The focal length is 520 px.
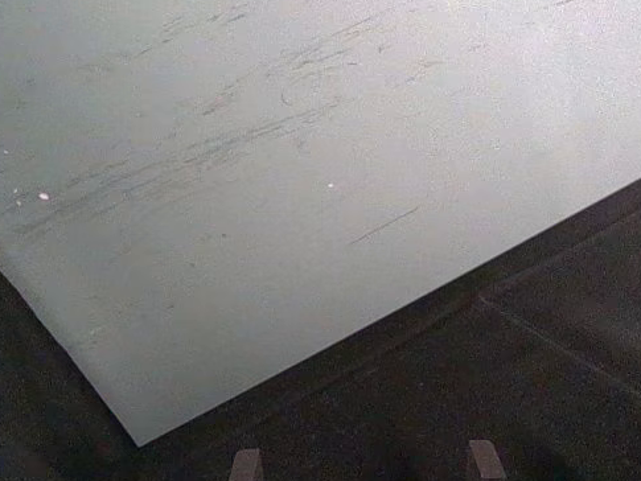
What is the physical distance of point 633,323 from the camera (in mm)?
337

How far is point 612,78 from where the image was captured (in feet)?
2.633

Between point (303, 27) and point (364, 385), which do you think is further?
point (303, 27)

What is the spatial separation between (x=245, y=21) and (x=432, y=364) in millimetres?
465

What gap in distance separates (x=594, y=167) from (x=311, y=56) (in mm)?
508

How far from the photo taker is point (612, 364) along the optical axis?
31.5cm

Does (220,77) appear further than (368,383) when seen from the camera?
Yes

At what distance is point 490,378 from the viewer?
0.339m

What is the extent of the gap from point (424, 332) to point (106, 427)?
1.543 feet

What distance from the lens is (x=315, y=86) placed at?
67.1cm

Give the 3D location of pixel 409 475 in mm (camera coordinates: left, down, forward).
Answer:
(-52, 137, 297)

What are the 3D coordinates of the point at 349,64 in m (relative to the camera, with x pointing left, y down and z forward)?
(-0.038, -0.227, 0.677)

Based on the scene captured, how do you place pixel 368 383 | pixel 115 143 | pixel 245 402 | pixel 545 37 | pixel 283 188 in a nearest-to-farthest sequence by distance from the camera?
1. pixel 368 383
2. pixel 245 402
3. pixel 115 143
4. pixel 283 188
5. pixel 545 37

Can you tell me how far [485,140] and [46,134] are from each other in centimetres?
57.7

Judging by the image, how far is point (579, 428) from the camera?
286mm

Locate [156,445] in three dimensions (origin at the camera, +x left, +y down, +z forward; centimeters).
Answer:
(12.7, 16.0, 40.4)

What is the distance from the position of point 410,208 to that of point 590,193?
0.337 meters

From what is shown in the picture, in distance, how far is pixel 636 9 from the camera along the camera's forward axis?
2.565ft

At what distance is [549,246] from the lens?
44.0 cm

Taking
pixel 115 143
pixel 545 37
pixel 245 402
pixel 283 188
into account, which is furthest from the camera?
pixel 545 37

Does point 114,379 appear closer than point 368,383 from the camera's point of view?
No

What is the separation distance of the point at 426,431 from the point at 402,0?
1.834 feet

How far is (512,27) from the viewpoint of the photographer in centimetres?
73.0
